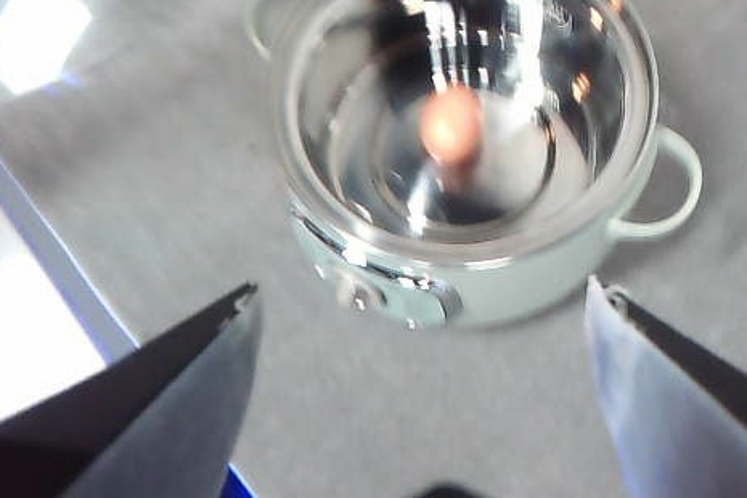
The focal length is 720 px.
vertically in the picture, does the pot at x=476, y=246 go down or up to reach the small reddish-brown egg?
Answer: up
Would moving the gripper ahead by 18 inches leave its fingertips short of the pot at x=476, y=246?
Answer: no
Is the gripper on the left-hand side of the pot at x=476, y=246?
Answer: yes
